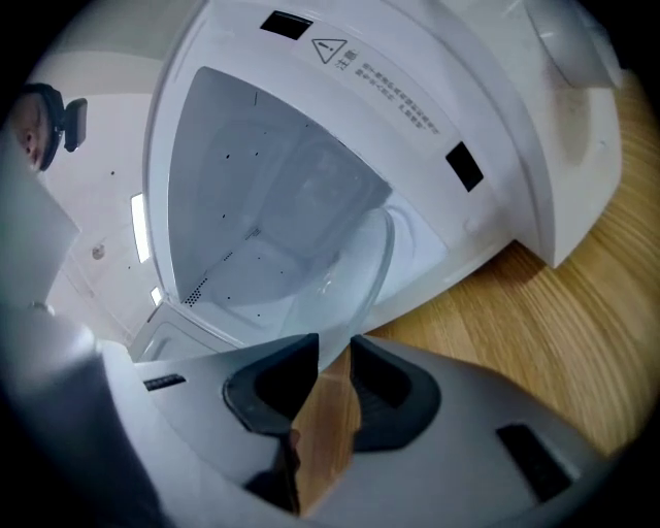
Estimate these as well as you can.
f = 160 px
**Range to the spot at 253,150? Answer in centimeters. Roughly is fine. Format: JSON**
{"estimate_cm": 17}

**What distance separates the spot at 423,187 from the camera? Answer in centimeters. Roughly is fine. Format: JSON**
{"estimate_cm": 6}

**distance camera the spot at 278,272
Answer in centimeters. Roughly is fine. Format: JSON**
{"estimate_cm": 35}

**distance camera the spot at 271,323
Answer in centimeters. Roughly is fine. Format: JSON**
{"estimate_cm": 26}

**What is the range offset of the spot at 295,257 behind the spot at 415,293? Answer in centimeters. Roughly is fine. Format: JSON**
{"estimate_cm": 28}

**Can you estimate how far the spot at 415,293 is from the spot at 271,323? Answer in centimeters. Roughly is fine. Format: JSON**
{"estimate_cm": 25}

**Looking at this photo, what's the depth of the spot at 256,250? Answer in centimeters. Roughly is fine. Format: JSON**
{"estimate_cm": 34}

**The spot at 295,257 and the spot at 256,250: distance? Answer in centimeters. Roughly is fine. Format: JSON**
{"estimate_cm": 10}

